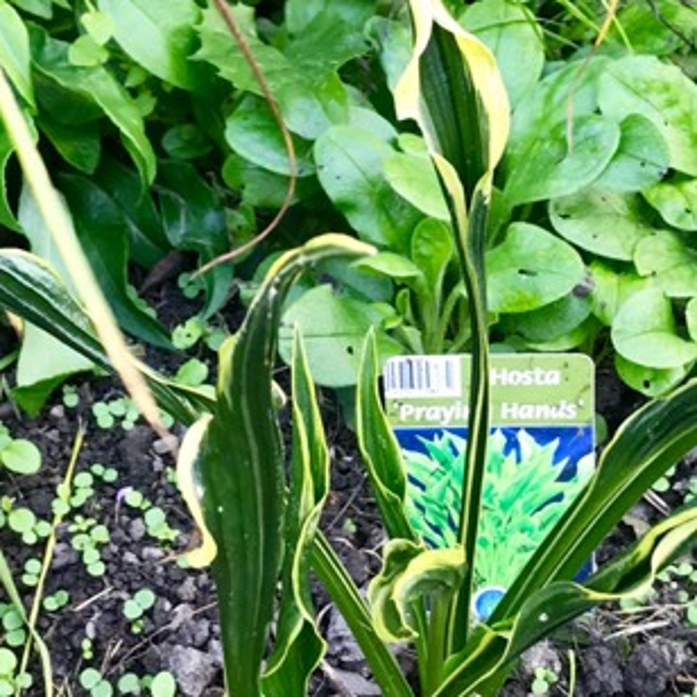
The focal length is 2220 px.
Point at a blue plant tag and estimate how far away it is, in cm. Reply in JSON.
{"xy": [514, 458], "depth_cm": 81.3}
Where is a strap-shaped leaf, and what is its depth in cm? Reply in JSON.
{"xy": [256, 535], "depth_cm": 63.8}
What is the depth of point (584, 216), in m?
0.896
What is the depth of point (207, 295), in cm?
95.2
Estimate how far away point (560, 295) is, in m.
0.870
